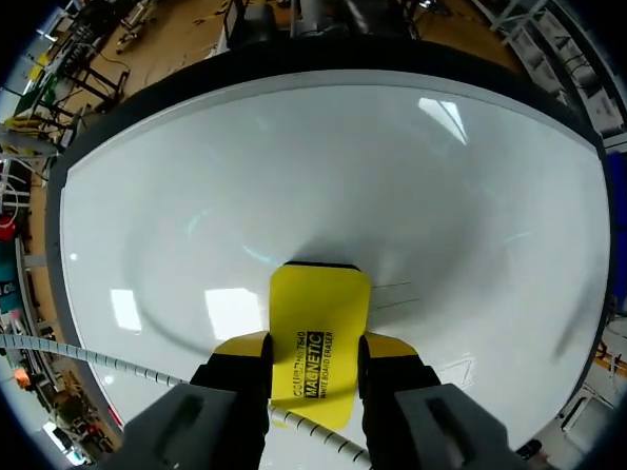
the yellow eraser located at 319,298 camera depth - 9.7 cm
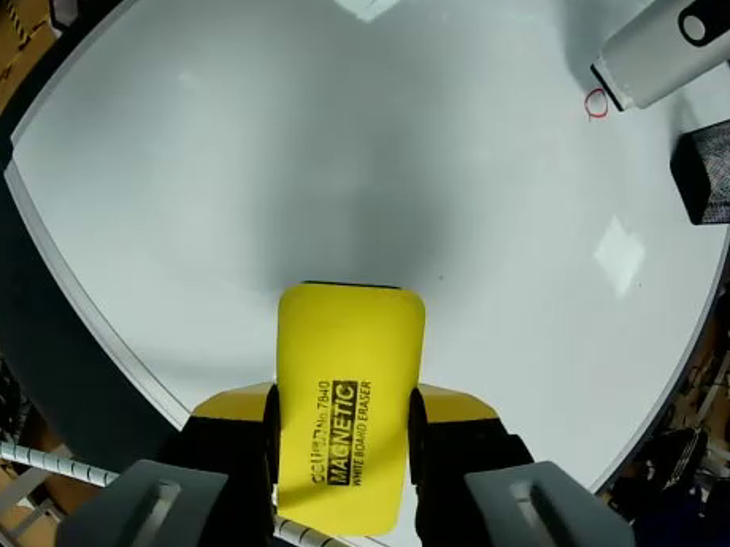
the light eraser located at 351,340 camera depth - 9.8 cm
